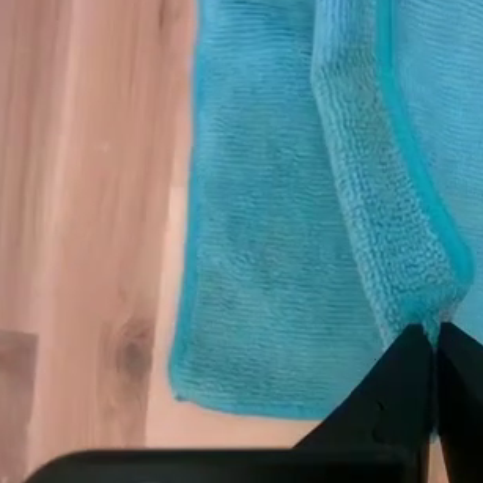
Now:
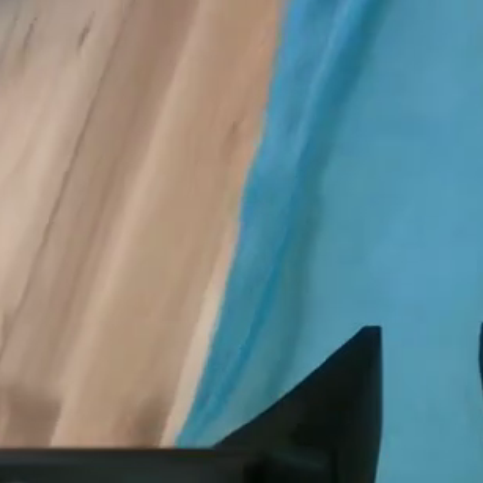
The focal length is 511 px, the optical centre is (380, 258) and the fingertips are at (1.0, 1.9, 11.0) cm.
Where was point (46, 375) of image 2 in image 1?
[13, 312]
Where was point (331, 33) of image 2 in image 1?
out of view
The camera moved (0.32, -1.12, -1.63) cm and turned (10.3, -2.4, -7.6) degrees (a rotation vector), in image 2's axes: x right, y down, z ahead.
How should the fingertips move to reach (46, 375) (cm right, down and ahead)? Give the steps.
Match in image 1: (13, 312)
Lens distortion: small
With the camera's turn undone = (13, 312) rotated by (-10.3, 2.4, 7.6) degrees = (25, 356)
Disparity in x = 25 - 46 = -21 px
Pixels from centre = 25 - 380 = -355 px
Depth = (focal length * move right - pixels from centre * move ahead) / disparity = (511 * 0.32 - (-355) * (-1.63)) / (-21) = (163.52 - 578.65) / (-21) = -415.13 / (-21) = 19.8 cm
Right of the camera ~ -13.1 cm
Down from the camera ~ 4.6 cm
Offset = (right, down, depth) - fingertips = (-13.1, 4.6, 19.8) - (1.0, 1.9, 11.0) = (-14.1, 2.7, 8.8) cm
Between the fingers? no
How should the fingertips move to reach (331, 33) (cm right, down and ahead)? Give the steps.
Match in image 1: out of view, so can't triangulate
Estimated depth ~ 22.2 cm
Right of the camera = (x - centre x) * depth / focal length = (331 - 380) * 22.2 / 511 = -2.1 cm
Down from the camera = (y - centre y) * depth / focal length = (33 - 258) * 22.2 / 511 = -9.8 cm
Offset = (right, down, depth) - fingertips = (-2.1, -9.8, 22.2) - (1.0, 1.9, 11.0) = (-3.1, -11.7, 11.2) cm
Between the fingers? no
